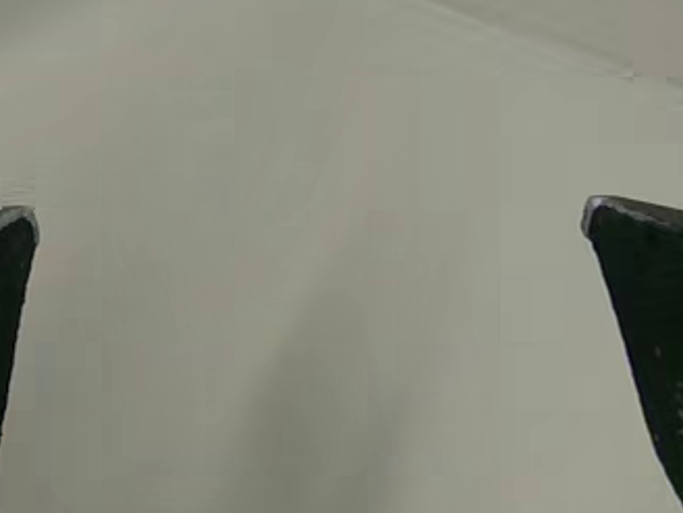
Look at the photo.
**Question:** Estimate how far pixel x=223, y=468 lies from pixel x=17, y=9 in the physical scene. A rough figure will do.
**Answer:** 16 cm

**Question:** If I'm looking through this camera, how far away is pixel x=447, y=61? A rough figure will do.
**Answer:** 25 cm

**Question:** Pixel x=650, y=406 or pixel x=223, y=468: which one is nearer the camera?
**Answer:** Pixel x=650, y=406

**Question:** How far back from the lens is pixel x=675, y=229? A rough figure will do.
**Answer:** 9 cm

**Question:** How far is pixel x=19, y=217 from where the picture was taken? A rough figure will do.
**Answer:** 9 cm

